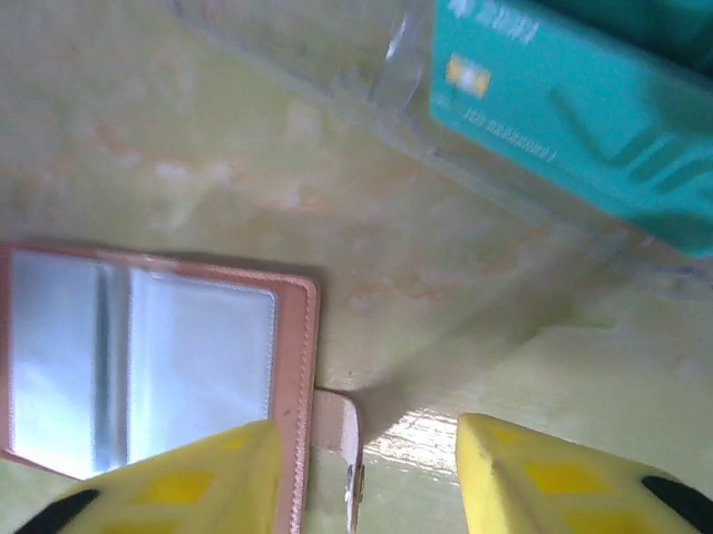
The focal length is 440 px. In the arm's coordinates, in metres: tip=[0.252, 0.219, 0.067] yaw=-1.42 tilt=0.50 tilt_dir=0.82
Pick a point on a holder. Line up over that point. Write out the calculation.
Holder: pixel (145, 367)
Going straight down, the gripper lands at: (421, 365)
Error right in the picture: about -0.112 m
Error up in the picture: about -0.006 m
Picture right, in the arm's axes = (cos(yaw), sin(yaw)) = (cos(-1.42), sin(-1.42)) = (0.150, -0.989)
Picture up, in the arm's axes = (-sin(yaw), cos(yaw)) = (0.989, 0.150)
Move = error right * picture right + error up * picture up = -0.112 * (0.150, -0.989) + (-0.006) * (0.989, 0.150) = (-0.023, 0.110) m
Goal = tip + move = (0.252, 0.219) + (-0.023, 0.110) = (0.229, 0.329) m
Length of the move = sqrt((-0.023)^2 + 0.110^2) = 0.112 m
Lined up already (within 0.02 m)? 0.112 >= 0.02, so no
